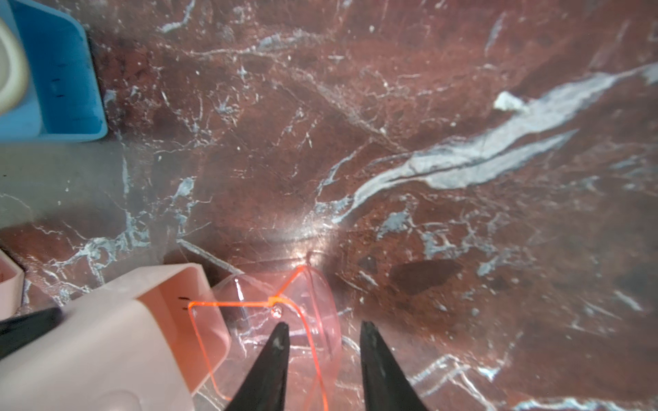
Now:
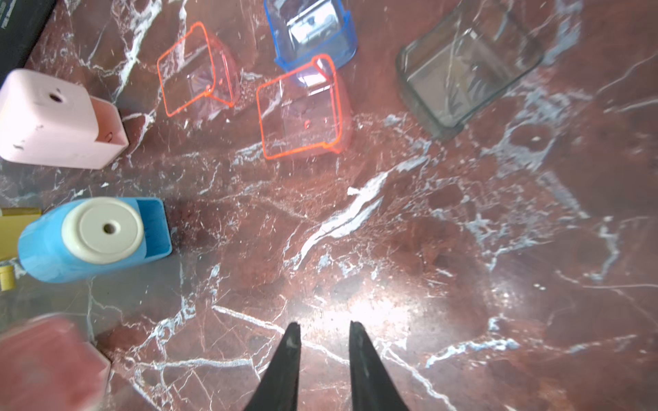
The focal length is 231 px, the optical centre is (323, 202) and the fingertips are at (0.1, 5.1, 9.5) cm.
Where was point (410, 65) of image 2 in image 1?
out of view
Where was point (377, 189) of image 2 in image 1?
[570, 111]
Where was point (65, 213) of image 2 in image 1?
out of view
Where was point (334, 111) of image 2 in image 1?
out of view
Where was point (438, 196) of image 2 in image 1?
out of view
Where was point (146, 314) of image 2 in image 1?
[69, 222]
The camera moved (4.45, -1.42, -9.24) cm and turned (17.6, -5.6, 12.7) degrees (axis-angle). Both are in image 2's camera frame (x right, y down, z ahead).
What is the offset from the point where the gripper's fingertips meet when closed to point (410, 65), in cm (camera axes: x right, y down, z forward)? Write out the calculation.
In image 1: out of view, so can't triangulate
Depth by eye ≈ 16.0 cm
Right of the camera ≈ 6.1 cm
Down from the camera ≈ -8.8 cm
Offset = (right, down, depth) − fingertips = (6.1, -8.8, 16.0) − (0.1, 5.1, 9.5) = (6.0, -13.9, 6.5) cm
Between the fingers? no
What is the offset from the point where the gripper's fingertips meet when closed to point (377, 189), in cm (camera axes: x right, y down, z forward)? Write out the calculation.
In image 1: (570, 111)
Lens distortion: small
With the camera's turn undone = (570, 111) rotated by (-17.6, 5.6, -12.7) degrees = (573, 127)
Disparity in x = 573 − 377 = 196 px
Pixels from centre = 573 − 323 = 250 px
Depth = (focal length × move right − pixels from centre × move ahead) / disparity = (231 × 4.45 − 250 × (-9.24)) / 196 = (1027.95 − (-2310)) / 196 = 3337.95 / 196 = 17.0 cm
Right of the camera = (x − centre x) × depth / focal length = (377 − 323) × 17.0 / 231 = 4.0 cm
Down from the camera = (y − centre y) × depth / focal length = (189 − 202) × 17.0 / 231 = -1.0 cm
Offset = (right, down, depth) − fingertips = (4.0, -1.0, 17.0) − (0.1, 5.1, 9.5) = (3.9, -6.1, 7.5) cm
Between the fingers? no
